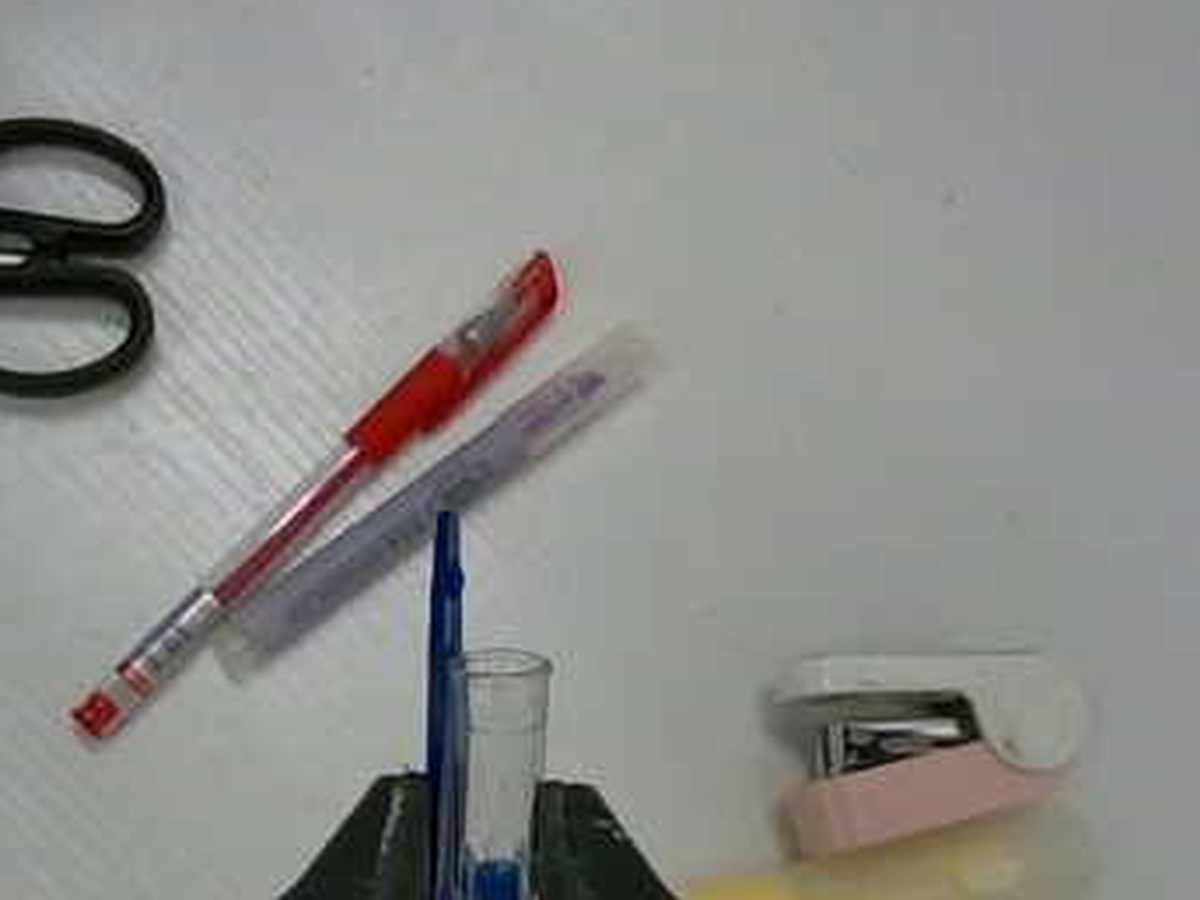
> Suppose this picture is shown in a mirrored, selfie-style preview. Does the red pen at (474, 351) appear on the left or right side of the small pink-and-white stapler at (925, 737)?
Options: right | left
right
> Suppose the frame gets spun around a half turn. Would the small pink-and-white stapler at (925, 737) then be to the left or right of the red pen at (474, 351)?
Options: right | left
left
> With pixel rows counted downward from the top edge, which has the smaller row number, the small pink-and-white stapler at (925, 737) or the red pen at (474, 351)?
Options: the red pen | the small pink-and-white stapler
the red pen
